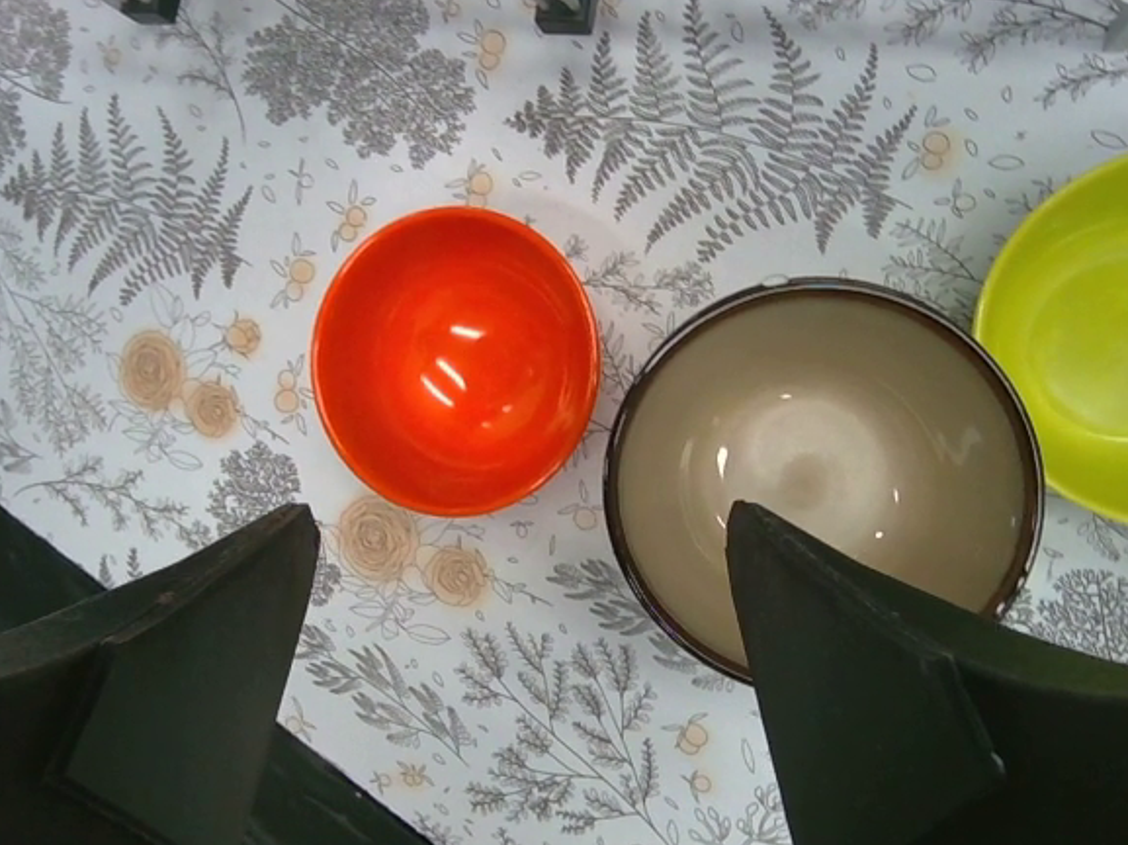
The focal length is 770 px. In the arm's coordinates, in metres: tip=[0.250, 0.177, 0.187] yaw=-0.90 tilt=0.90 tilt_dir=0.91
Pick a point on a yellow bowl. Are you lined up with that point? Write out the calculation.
Yellow bowl: at (1062, 323)
Where the gripper would land if lowered vertically: (597, 487)
Offset right in the image ≈ 0.144 m
Offset up in the image ≈ 0.053 m
Image right, in the arm's axes = (cos(yaw), sin(yaw)) = (cos(-0.90), sin(-0.90)) = (0.622, -0.783)
Image up, in the arm's axes = (-sin(yaw), cos(yaw)) = (0.783, 0.622)
Move = offset right × image right + offset up × image up = 0.144 × (0.622, -0.783) + 0.053 × (0.783, 0.622) = (0.131, -0.080) m
New position = tip + move = (0.250, 0.177) + (0.131, -0.080) = (0.381, 0.097) m
Distance to move = √(0.131² + (-0.080)²) = 0.153 m
Lined up (within 0.02 m)? 0.153 ≥ 0.02, so no
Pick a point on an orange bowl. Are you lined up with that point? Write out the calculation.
Orange bowl: at (454, 333)
Where the gripper would land if lowered vertically: (597, 487)
Offset right in the image ≈ -0.072 m
Offset up in the image ≈ 0.053 m
Image right, in the arm's axes = (cos(yaw), sin(yaw)) = (cos(-0.90), sin(-0.90)) = (0.622, -0.783)
Image up, in the arm's axes = (-sin(yaw), cos(yaw)) = (0.783, 0.622)
Move = offset right × image right + offset up × image up = -0.072 × (0.622, -0.783) + 0.053 × (0.783, 0.622) = (-0.003, 0.089) m
New position = tip + move = (0.250, 0.177) + (-0.003, 0.089) = (0.247, 0.266) m
Distance to move = √((-0.003)² + 0.089²) = 0.089 m
Lined up (within 0.02 m)? 0.089 ≥ 0.02, so no
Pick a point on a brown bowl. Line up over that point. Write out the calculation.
Brown bowl: at (824, 401)
Where the gripper would land if lowered vertically: (597, 487)
Offset right in the image ≈ 0.065 m
Offset up in the image ≈ 0.025 m
Image right, in the arm's axes = (cos(yaw), sin(yaw)) = (cos(-0.90), sin(-0.90)) = (0.622, -0.783)
Image up, in the arm's axes = (-sin(yaw), cos(yaw)) = (0.783, 0.622)
Move = offset right × image right + offset up × image up = 0.065 × (0.622, -0.783) + 0.025 × (0.783, 0.622) = (0.060, -0.035) m
New position = tip + move = (0.250, 0.177) + (0.060, -0.035) = (0.310, 0.142) m
Distance to move = √(0.060² + (-0.035)²) = 0.069 m
Lined up before moving (within 0.02 m)? 0.069 ≥ 0.02, so no
